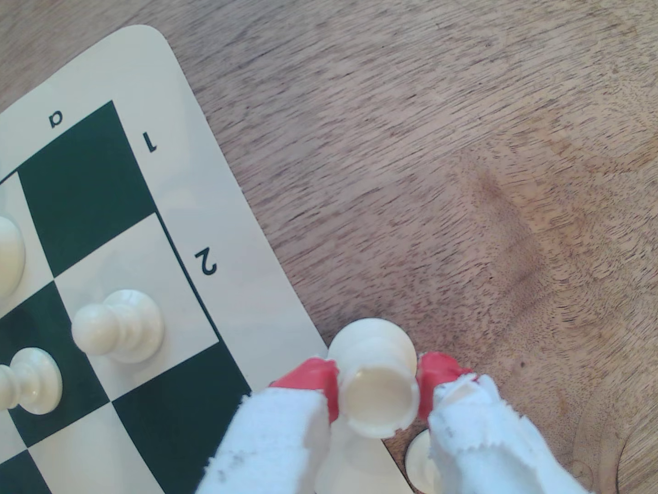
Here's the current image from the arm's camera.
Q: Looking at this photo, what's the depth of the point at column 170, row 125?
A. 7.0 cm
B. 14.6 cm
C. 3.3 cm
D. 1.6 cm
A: B. 14.6 cm
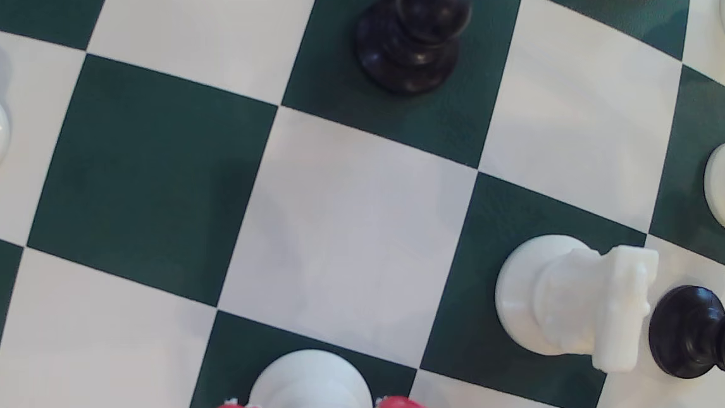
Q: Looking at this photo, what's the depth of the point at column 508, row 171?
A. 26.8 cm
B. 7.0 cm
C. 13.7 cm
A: C. 13.7 cm
